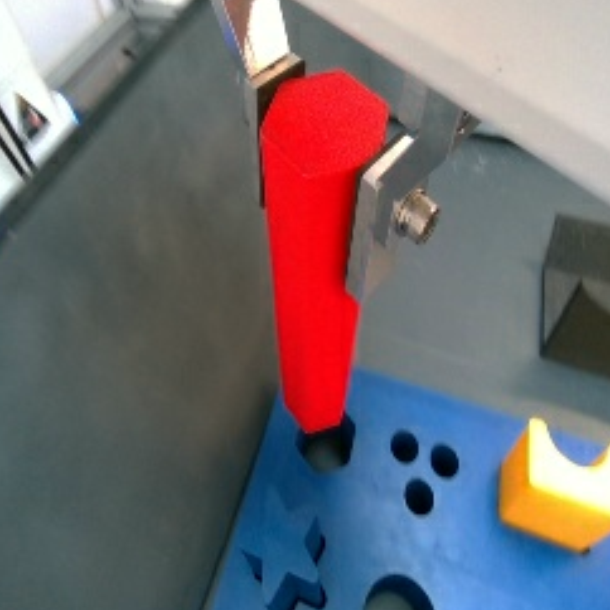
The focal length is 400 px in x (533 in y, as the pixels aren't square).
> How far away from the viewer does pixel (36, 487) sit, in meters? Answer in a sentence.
The camera sees pixel (36, 487) at a depth of 0.218 meters.
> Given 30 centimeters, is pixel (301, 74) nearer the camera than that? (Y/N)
Y
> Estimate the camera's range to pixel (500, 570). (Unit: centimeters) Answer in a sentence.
Seen from the camera, pixel (500, 570) lies at a depth of 23.3 centimeters.
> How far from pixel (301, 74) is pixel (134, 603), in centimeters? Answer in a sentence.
Pixel (301, 74) lies at a distance from pixel (134, 603) of about 25.1 centimeters.
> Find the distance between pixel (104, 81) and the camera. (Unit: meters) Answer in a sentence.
From where the picture was taken, pixel (104, 81) is about 0.788 meters away.
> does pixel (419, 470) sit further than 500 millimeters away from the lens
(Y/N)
N
